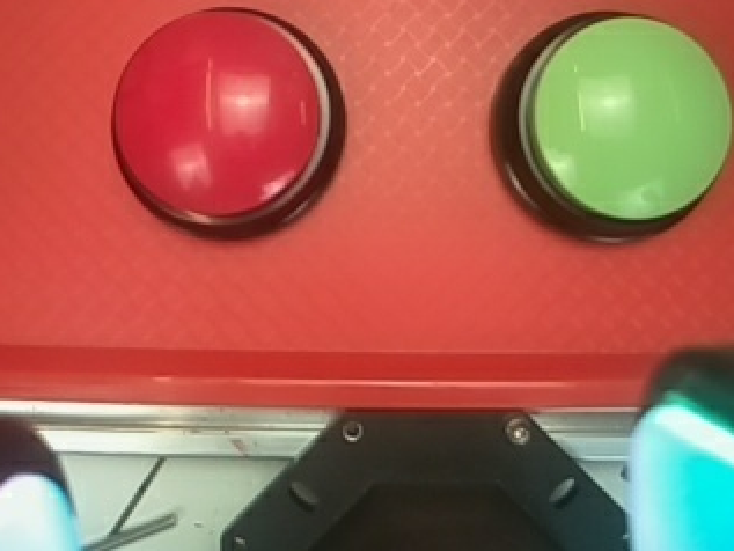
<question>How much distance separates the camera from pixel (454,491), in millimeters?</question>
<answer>276</answer>
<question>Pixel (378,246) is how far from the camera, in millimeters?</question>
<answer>298</answer>
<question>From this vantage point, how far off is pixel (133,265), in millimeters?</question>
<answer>297</answer>
